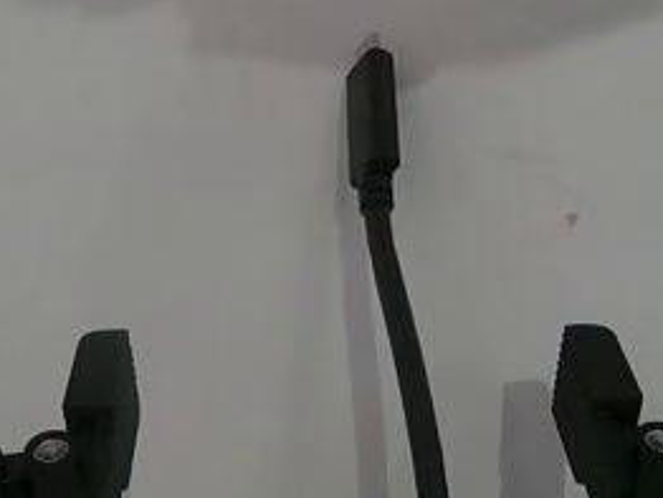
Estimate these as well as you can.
the plug distance to camera (cm): 22
